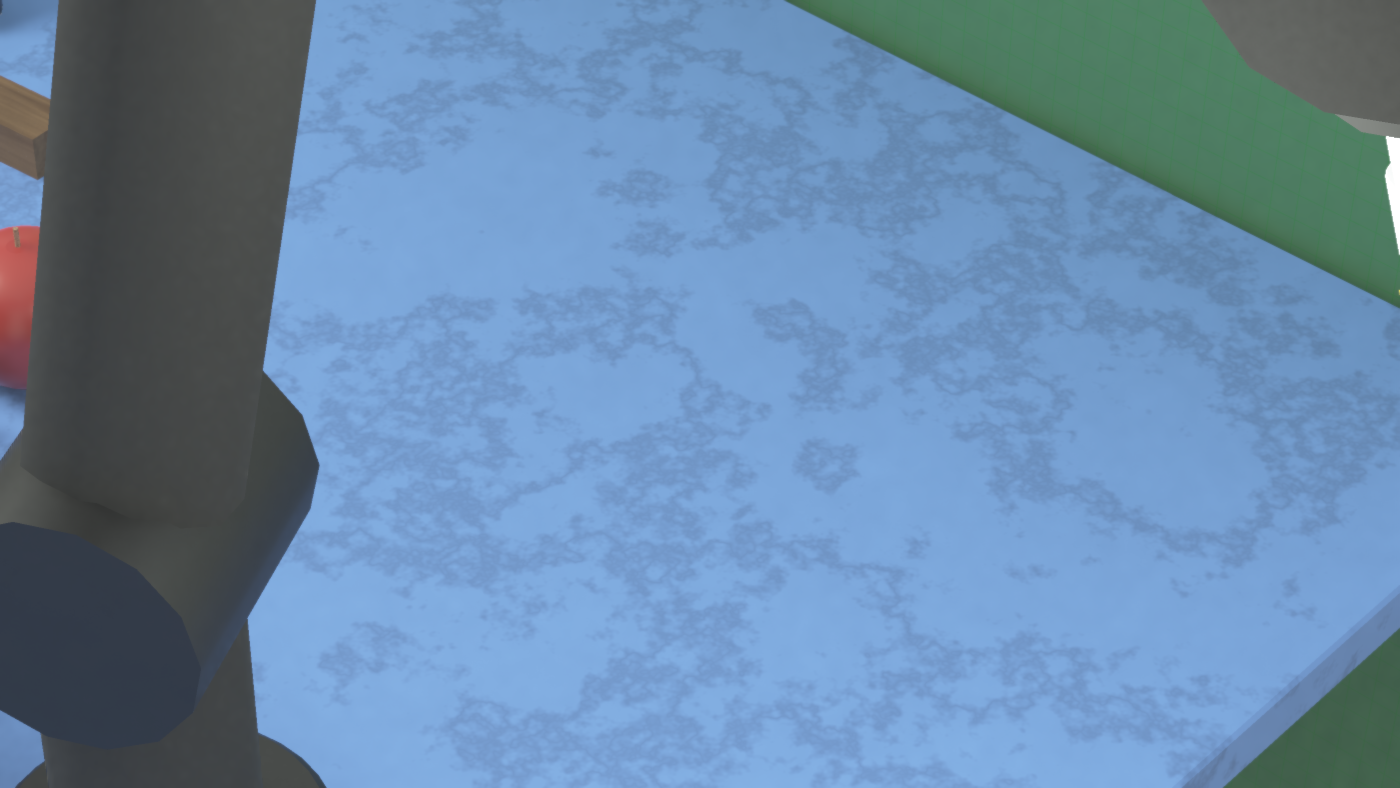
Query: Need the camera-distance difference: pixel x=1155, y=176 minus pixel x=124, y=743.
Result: Around 0.54m deeper.
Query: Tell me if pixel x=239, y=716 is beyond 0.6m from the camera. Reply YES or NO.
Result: YES
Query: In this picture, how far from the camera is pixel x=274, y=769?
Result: Roughly 1.41m.
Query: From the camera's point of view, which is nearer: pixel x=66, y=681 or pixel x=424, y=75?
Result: Pixel x=66, y=681 is closer.
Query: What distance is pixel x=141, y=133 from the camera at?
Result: The depth is 1.10m.
